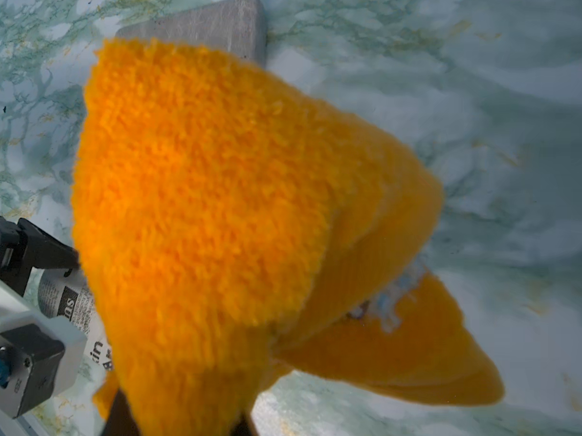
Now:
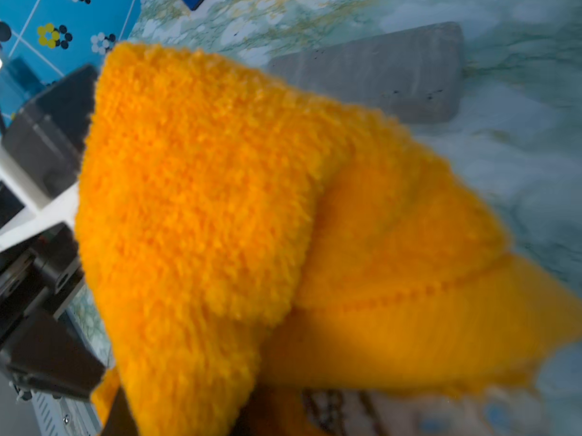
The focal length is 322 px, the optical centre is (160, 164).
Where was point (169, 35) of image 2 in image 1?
[23, 2]
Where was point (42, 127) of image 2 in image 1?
moved
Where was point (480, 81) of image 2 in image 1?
[278, 46]
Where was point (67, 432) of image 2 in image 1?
out of view
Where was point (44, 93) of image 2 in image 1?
moved
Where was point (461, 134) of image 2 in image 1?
hidden
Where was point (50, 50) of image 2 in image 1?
out of view
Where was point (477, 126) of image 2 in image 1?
hidden
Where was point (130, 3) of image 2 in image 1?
out of view
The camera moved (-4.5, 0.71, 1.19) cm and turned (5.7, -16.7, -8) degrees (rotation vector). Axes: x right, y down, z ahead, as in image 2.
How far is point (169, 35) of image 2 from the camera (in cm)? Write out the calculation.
Match in image 1: (23, 2)
Lens distortion: small, but non-square pixels can throw off triangulation
Depth by eye ≈ 59.5 cm
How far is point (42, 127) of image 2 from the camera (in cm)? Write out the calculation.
Match in image 1: it moved, so can't triangulate
Depth by eye ≈ 7.9 cm
